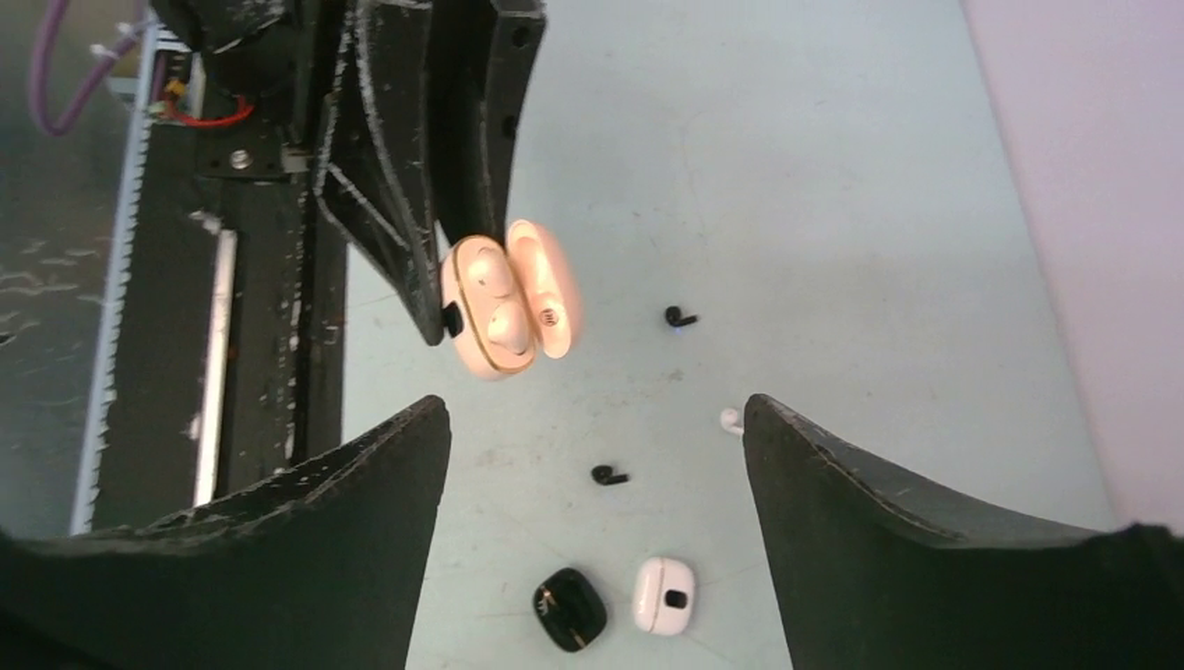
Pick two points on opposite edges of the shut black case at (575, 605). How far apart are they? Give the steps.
Real span ≈ 4.4 cm
Endpoints: (543, 628), (596, 592)
Span in pixels = √((596 − 543)² + (628 − 592)²) = 64 px
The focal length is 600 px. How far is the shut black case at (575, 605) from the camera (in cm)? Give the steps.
Depth = focal length × real span / span in pixels = 600 × 4.4 / 64 = 41.2 cm
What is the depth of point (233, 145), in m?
0.477
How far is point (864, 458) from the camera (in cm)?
10.0
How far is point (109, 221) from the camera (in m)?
0.444
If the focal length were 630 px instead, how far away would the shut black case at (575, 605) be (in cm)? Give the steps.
Depth = focal length × real span / span in pixels = 630 × 4.4 / 64 = 43.3 cm
